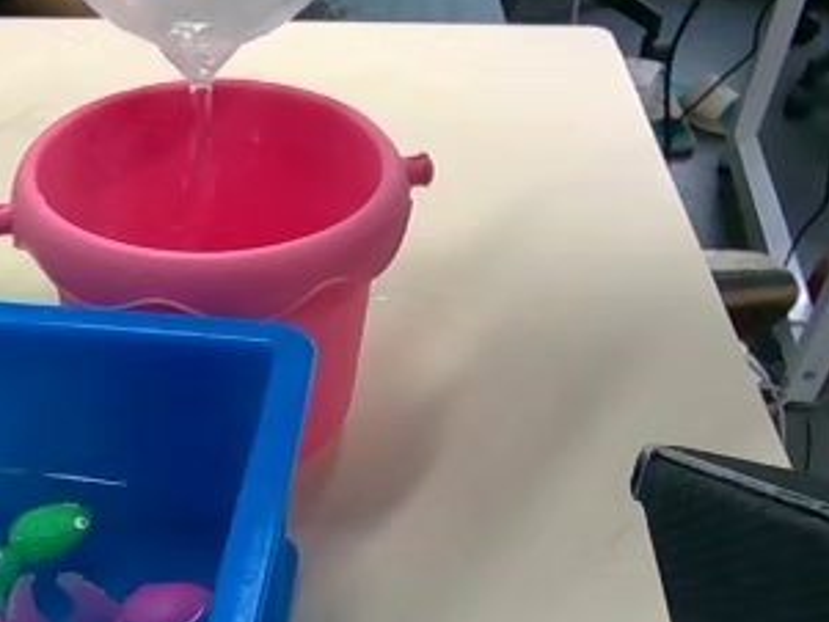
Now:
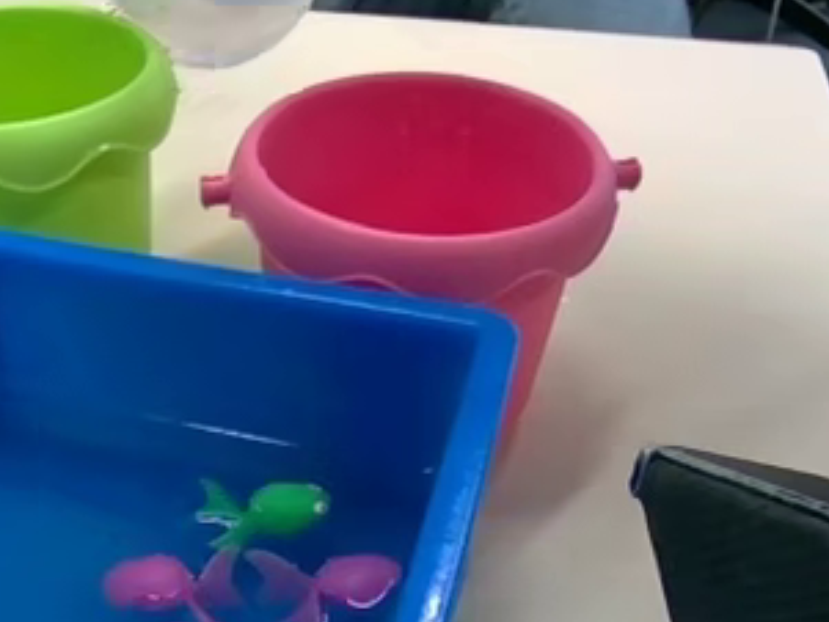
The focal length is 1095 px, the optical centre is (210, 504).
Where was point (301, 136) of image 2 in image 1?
[81, 157]
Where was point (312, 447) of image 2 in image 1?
[123, 478]
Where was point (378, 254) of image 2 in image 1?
[164, 275]
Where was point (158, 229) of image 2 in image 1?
out of view
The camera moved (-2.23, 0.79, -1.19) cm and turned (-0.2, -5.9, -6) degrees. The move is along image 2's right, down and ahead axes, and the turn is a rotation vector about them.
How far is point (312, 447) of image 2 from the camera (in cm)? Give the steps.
Match in image 1: (123, 478)
Lens distortion: small
Without the rotation = (123, 478) rotated by (0.2, 5.9, 6) degrees = (239, 471)
Shift in x = 239 - 312 = -73 px
Pixels from centre = 239 - 210 = 29 px
Depth = (focal length * move right - pixels from centre * move ahead) / shift = (1095 * (-2.23) - 29 * (-1.19)) / (-73) = (-2441.85 - (-34.51)) / (-73) = -2407.34 / (-73) = 33.0 cm
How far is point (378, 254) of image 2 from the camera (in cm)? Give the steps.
Match in image 1: (164, 275)
Lens distortion: small
Without the rotation = (164, 275) rotated by (0.2, 5.9, 6) degrees = (301, 273)
Shift in x = 301 - 378 = -77 px
Pixels from centre = 301 - 210 = 91 px
Depth = (focal length * move right - pixels from centre * move ahead) / shift = (1095 * (-2.23) - 91 * (-1.19)) / (-77) = (-2441.85 - (-108.29)) / (-77) = -2333.56 / (-77) = 30.3 cm
